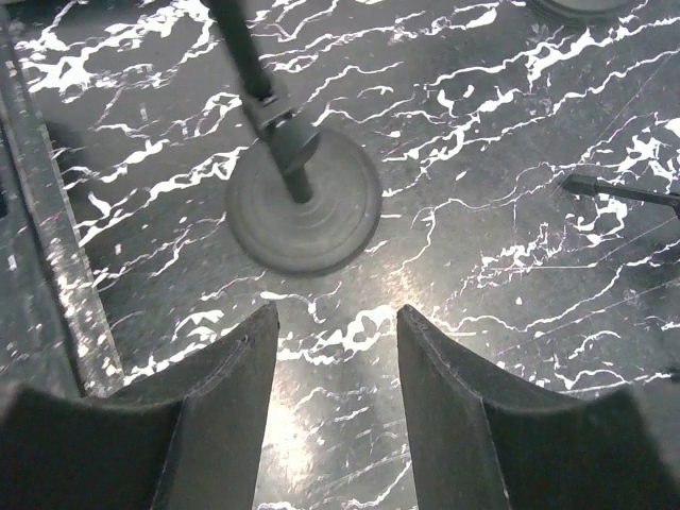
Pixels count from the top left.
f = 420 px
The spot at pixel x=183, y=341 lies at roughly 0.306 meters from the camera.
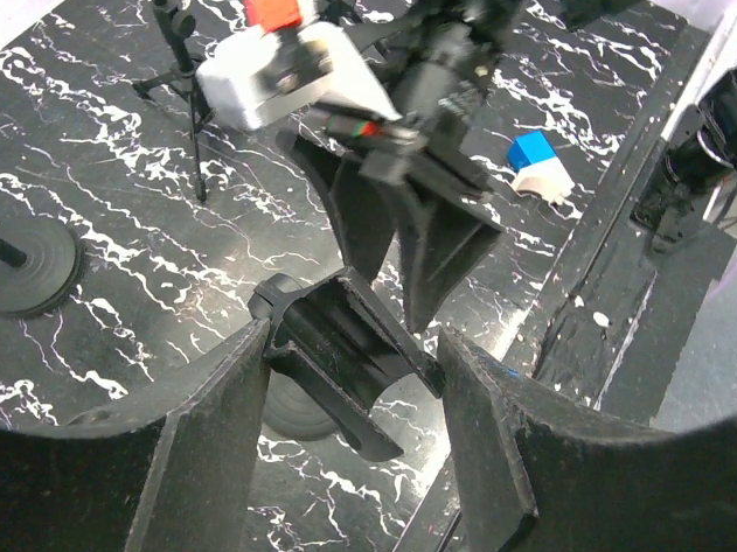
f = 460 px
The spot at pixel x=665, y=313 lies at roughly 0.491 meters from the camera.
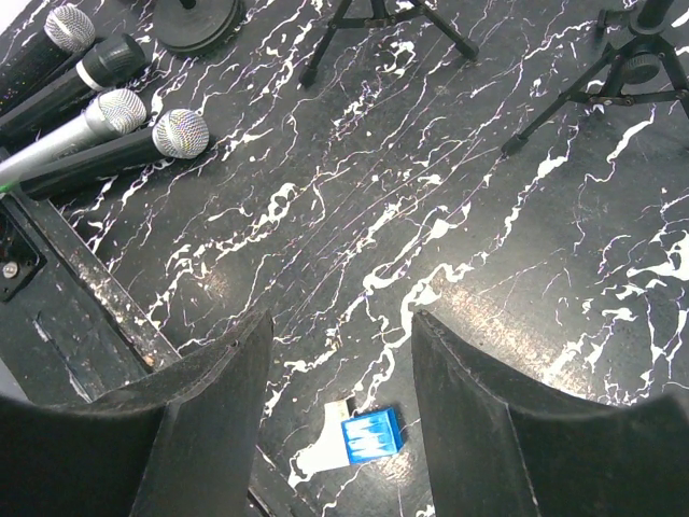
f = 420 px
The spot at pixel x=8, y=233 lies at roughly 0.506 meters from the camera.
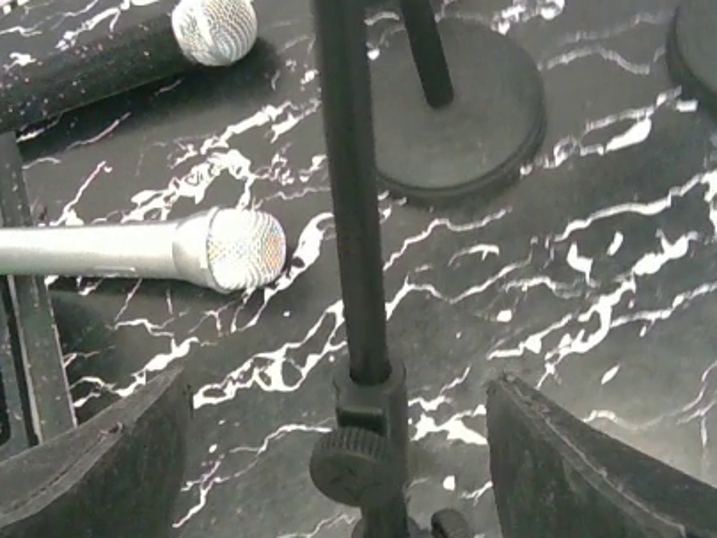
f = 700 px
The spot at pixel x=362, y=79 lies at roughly 0.136 meters from the camera.
